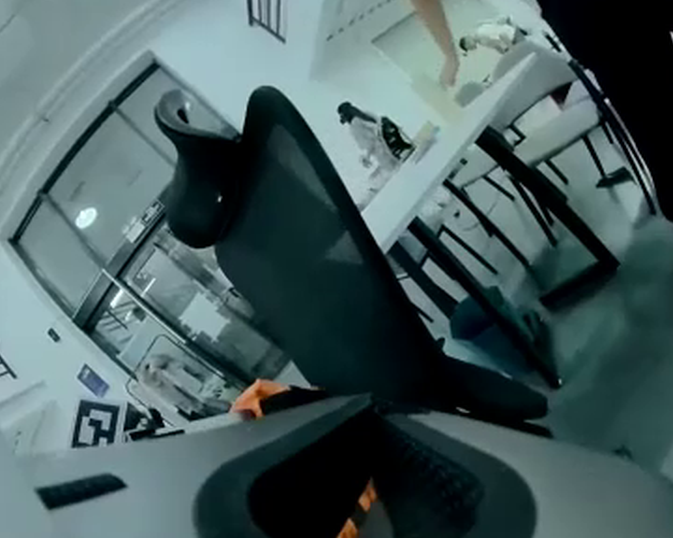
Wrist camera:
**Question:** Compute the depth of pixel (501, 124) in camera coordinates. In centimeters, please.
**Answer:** 108.6 cm

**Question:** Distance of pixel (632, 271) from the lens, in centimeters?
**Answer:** 63.6 cm

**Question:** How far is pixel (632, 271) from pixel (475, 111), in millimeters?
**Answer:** 758 mm

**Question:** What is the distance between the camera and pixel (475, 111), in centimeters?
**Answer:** 59.1 cm

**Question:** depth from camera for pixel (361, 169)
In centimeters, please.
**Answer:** 360.5 cm

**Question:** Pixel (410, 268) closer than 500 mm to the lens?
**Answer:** Nope

